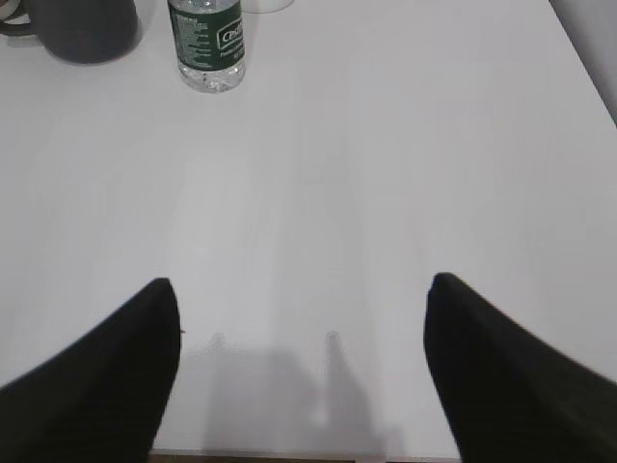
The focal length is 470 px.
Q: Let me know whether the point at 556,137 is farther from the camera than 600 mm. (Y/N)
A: N
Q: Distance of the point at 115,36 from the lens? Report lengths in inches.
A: about 15.7 in
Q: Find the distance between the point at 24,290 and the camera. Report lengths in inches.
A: about 12.1 in
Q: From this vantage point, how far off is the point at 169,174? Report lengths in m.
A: about 0.363 m
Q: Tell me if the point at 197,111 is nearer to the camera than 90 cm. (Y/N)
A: Y
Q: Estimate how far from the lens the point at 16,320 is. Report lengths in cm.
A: about 29.6 cm
